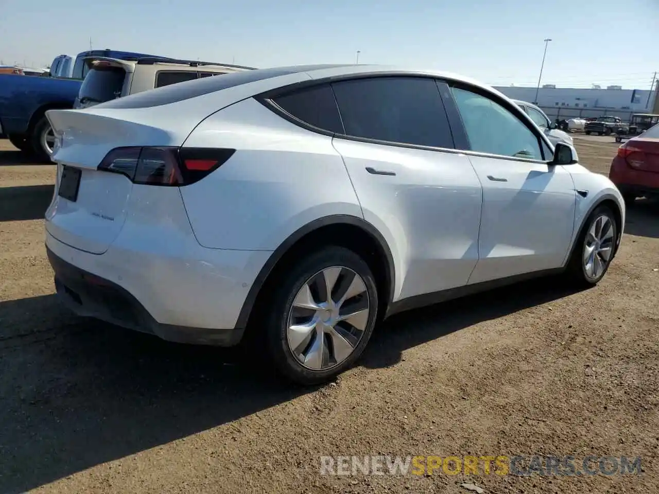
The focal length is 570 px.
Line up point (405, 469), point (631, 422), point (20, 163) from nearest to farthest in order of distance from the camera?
point (405, 469), point (631, 422), point (20, 163)

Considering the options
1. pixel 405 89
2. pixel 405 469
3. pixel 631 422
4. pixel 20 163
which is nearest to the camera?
pixel 405 469

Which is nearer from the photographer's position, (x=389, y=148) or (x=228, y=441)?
(x=228, y=441)

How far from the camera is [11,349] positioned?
3.38 m

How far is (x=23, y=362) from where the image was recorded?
10.6ft

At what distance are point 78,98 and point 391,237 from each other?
5517mm

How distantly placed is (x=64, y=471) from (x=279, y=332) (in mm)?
1116

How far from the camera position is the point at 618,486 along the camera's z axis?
2.53 metres

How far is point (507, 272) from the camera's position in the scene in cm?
421

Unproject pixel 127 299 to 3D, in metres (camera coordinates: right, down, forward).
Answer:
(-0.95, 0.25, 2.67)

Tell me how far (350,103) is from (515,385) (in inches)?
75.7

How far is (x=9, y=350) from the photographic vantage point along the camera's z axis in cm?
337

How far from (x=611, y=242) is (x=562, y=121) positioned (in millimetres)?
44052

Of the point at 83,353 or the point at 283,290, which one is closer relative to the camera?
the point at 283,290

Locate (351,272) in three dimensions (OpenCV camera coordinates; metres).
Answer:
(0.12, 0.14, 3.12)

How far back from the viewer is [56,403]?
2865 mm

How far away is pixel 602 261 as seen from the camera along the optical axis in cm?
527

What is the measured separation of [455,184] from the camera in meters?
3.61

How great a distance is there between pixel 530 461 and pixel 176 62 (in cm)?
644

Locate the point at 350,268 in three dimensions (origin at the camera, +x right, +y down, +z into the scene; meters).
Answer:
(0.12, 0.12, 3.10)

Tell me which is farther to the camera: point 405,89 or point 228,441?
point 405,89

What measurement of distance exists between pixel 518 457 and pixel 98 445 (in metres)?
1.94

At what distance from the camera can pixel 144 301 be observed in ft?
8.65
